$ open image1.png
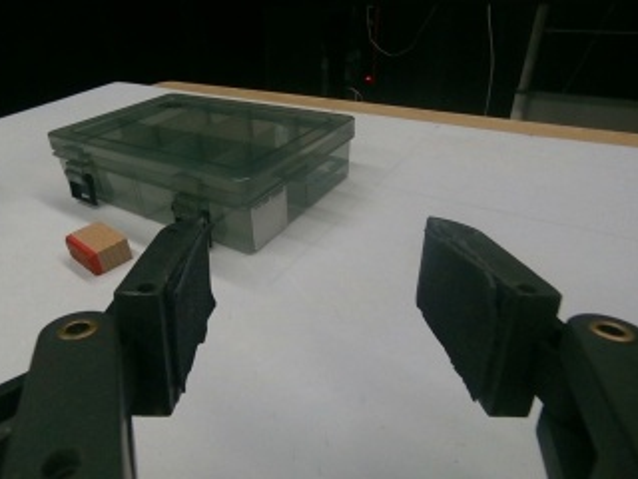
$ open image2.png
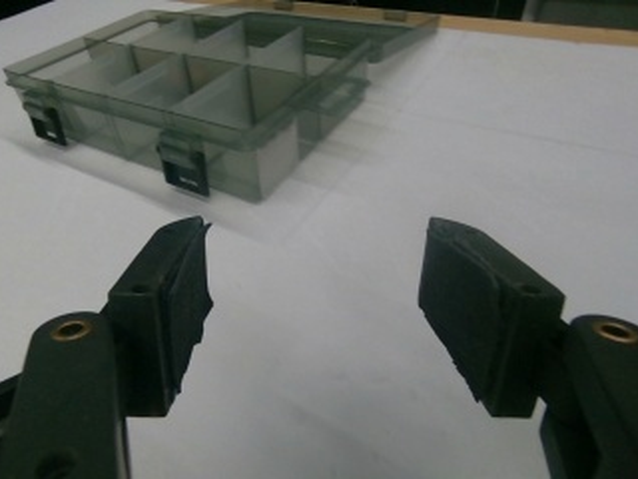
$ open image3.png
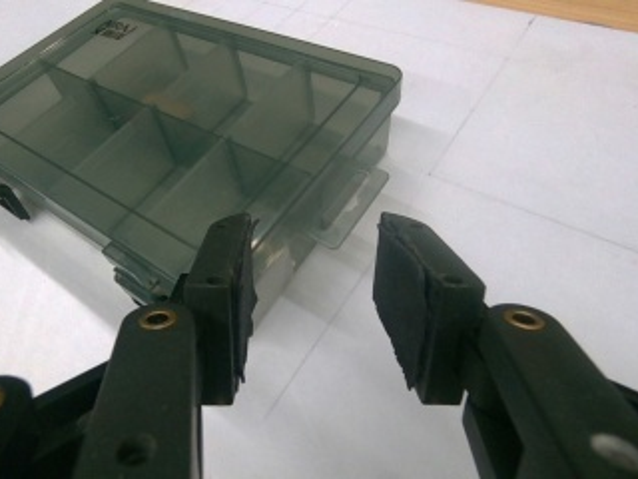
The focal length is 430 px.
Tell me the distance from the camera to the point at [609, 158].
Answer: The point at [609, 158] appears at a camera distance of 217 mm.
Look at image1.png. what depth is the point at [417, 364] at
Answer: Relative to the camera, the point at [417, 364] sits at a depth of 188 mm.
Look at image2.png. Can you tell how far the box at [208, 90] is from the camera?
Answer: The distance between the lens and the box at [208, 90] is 219 mm.
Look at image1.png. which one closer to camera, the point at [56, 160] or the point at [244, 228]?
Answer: The nearer to the camera, of the point at [56, 160] and the point at [244, 228], is the point at [244, 228].
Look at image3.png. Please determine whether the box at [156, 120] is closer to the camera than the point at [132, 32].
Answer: yes
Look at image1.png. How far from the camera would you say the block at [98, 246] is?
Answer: Along the camera's viewing axis, the block at [98, 246] is 239 mm out.
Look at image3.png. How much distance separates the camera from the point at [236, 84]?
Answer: Looking through the camera, the point at [236, 84] is about 242 mm away.
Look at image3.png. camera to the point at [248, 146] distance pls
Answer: The point at [248, 146] is at a depth of 180 mm.
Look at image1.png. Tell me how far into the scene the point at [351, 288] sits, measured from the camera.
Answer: The range from the camera to the point at [351, 288] is 230 mm.
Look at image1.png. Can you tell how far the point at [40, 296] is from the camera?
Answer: The z-distance from the camera to the point at [40, 296] is 225 mm.
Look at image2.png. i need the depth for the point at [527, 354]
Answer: By my estimate, the point at [527, 354] is 78 mm from the camera.
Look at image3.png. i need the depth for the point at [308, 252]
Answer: The camera sees the point at [308, 252] at a depth of 192 mm.
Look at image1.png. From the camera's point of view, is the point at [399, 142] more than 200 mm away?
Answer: yes
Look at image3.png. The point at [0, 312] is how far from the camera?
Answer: Relative to the camera, the point at [0, 312] sits at a depth of 189 mm.
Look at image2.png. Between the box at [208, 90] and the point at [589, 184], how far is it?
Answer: A straight line from the point at [589, 184] to the box at [208, 90] would be 193 mm long.
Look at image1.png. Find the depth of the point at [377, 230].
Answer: The point at [377, 230] lies at roughly 276 mm from the camera.
